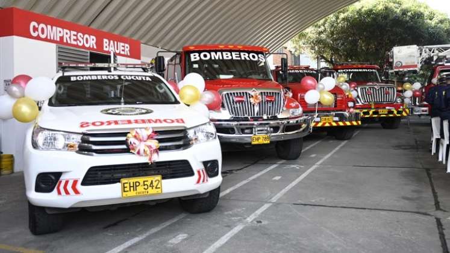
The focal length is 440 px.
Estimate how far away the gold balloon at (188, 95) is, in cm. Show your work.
Opposite edges: (178, 94), (201, 94)
Actual size ≈ 32.3 cm
Apparent size = 201 - 178 = 23 px
Depth = focal length · actual size / apparent size = 440 · 32.3 / 23 = 617.9 cm
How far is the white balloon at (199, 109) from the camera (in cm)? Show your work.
Opposite edges: (190, 105), (209, 116)
Actual size ≈ 33.4 cm
Apparent size = √((209 - 190)² + (116 - 105)²) = 22 px
Depth = focal length · actual size / apparent size = 440 · 33.4 / 22 = 668.0 cm
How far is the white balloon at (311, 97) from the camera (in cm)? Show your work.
Opposite edges: (304, 96), (320, 96)
Actual size ≈ 34.2 cm
Apparent size = 320 - 304 = 16 px
Depth = focal length · actual size / apparent size = 440 · 34.2 / 16 = 940.5 cm
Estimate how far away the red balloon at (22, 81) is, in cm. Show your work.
Opposite edges: (12, 78), (32, 78)
Actual size ≈ 28.3 cm
Apparent size = 32 - 12 = 20 px
Depth = focal length · actual size / apparent size = 440 · 28.3 / 20 = 622.6 cm
